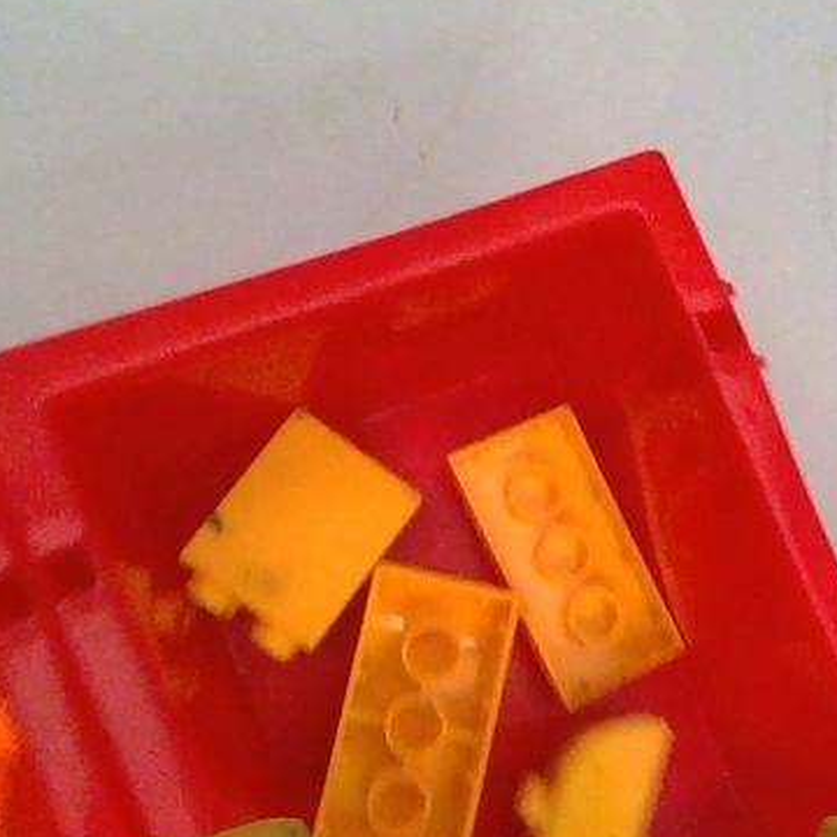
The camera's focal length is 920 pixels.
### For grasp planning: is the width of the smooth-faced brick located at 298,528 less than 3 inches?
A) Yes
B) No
A)

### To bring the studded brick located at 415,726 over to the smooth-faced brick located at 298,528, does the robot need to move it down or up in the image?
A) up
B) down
A)

